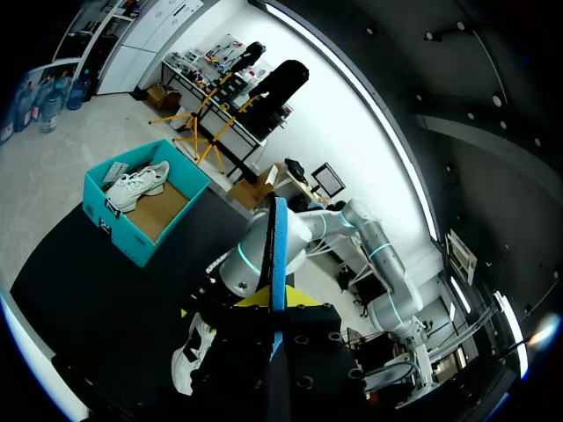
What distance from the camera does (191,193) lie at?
2.393 ft

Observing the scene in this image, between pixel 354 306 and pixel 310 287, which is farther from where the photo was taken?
pixel 354 306

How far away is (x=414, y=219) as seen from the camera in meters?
3.46

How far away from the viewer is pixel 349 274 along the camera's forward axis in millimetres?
4057

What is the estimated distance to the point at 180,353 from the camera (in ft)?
1.08

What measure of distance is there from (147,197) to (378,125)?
3367 mm

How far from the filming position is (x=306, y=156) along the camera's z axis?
121.18 inches

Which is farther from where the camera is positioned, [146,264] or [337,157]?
[337,157]

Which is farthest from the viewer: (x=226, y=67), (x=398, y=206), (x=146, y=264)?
(x=398, y=206)

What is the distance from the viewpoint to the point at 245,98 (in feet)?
7.79

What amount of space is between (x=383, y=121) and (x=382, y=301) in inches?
114.16

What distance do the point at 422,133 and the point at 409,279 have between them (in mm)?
3089

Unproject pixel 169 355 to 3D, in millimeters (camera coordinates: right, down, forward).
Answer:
(-291, 369, 317)

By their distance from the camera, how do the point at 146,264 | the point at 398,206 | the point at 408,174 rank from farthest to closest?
the point at 398,206 > the point at 408,174 > the point at 146,264

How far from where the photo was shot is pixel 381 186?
319.5 cm

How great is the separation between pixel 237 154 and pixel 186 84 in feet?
5.66

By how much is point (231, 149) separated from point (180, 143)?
102.3 cm

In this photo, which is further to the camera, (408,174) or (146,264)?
(408,174)

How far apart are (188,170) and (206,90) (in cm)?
231.7

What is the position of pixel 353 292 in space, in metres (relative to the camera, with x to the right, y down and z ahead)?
(1.716, 1.804, 3.866)

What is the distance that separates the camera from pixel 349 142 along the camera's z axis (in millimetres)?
2860

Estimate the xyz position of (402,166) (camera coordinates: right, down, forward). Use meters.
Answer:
(2.352, -0.940, 2.928)

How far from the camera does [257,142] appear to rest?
2.52 m
